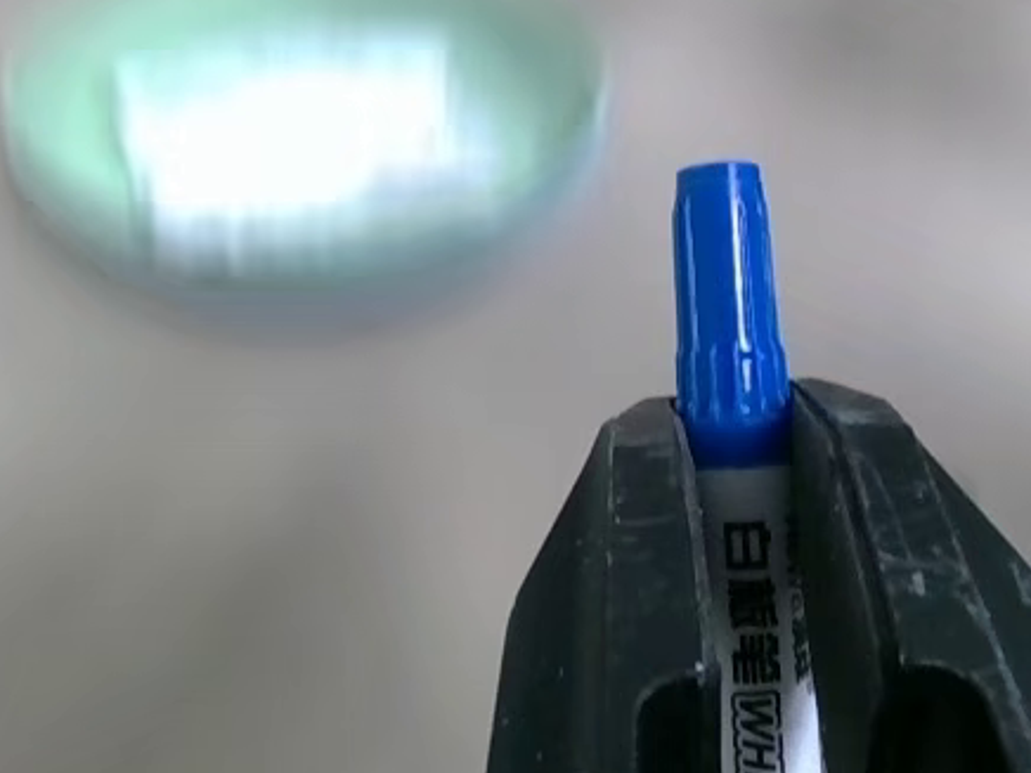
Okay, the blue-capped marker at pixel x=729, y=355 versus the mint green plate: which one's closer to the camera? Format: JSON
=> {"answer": "blue-capped marker"}
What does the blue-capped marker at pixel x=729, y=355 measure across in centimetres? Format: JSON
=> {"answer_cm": 1.0}
